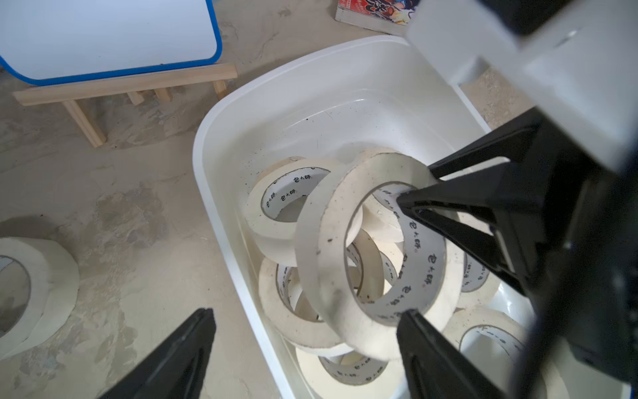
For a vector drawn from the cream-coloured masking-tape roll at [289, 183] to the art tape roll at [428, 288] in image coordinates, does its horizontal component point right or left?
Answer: right
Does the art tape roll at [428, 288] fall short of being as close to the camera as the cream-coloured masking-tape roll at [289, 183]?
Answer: no
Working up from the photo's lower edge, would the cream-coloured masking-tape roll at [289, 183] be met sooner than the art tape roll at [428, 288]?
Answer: no
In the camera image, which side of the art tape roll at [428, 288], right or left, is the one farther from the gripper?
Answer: right
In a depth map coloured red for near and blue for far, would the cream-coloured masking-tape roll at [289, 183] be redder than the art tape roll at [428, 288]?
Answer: no
